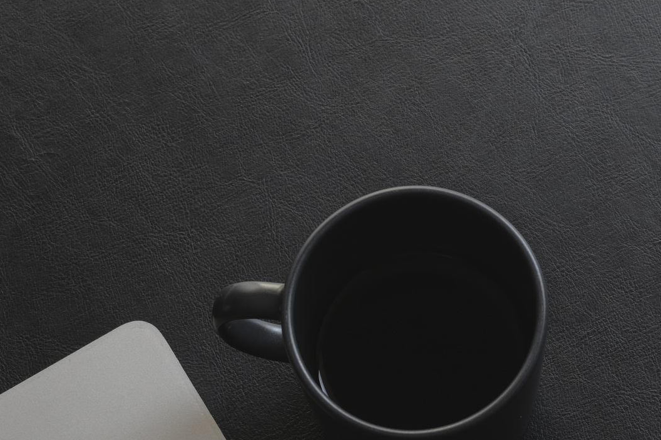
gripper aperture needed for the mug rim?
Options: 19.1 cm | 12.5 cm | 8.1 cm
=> 8.1 cm
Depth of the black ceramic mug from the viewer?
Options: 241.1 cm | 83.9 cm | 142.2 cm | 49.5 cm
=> 49.5 cm
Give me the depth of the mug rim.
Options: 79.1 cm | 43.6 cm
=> 43.6 cm
